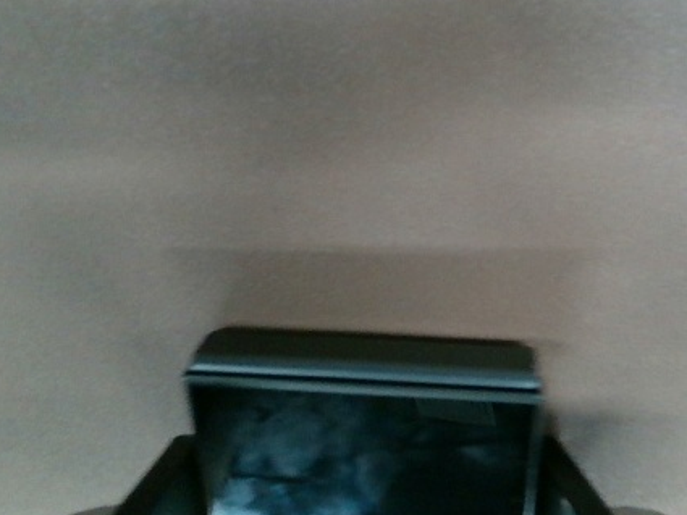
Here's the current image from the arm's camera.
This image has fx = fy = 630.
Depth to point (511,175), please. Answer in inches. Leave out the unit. 4.7
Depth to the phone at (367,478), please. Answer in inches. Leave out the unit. 5.3
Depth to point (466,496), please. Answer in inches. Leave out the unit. 5.2
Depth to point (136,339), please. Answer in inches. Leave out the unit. 6.0
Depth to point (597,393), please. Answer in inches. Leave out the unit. 5.3
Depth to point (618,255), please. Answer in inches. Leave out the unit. 4.8
